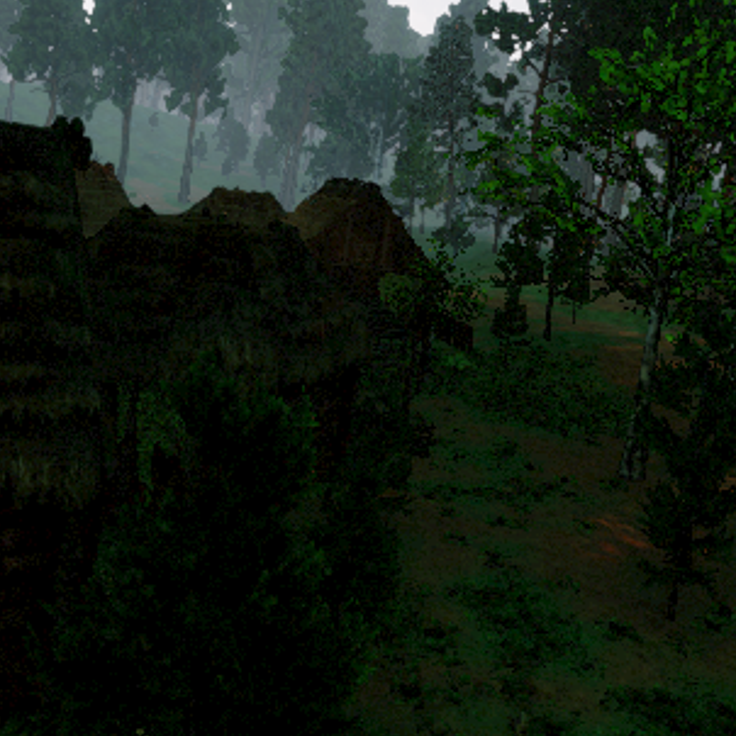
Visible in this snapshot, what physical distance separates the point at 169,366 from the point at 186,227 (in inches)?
145

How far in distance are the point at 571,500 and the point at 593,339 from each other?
2066cm

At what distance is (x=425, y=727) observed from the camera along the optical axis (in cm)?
1307

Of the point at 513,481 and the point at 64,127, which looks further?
the point at 513,481

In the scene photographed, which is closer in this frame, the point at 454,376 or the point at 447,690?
the point at 447,690

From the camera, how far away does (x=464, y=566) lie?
60.0ft

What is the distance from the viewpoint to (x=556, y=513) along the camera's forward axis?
21868 mm

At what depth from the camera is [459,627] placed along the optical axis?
15.8 m

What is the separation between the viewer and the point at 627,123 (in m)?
19.6

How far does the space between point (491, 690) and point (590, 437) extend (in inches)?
599

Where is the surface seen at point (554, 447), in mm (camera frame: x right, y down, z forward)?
(6202, 2463, 26138)

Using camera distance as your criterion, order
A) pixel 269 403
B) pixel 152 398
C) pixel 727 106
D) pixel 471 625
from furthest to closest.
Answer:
1. pixel 727 106
2. pixel 152 398
3. pixel 471 625
4. pixel 269 403

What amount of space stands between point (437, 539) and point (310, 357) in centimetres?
531

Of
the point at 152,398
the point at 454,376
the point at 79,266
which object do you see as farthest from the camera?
the point at 454,376

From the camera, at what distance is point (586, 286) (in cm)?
4119

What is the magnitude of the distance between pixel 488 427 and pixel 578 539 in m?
7.50

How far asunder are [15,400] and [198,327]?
5.67m

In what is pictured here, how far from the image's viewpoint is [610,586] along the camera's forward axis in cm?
1796

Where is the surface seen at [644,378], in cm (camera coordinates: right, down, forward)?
(841, 28, 2339)

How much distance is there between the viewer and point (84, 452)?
11.4 metres

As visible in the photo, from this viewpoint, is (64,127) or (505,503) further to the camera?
(505,503)

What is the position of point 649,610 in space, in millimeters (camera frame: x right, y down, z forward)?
(5931, 4907, 17028)

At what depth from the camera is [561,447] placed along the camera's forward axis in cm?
2619
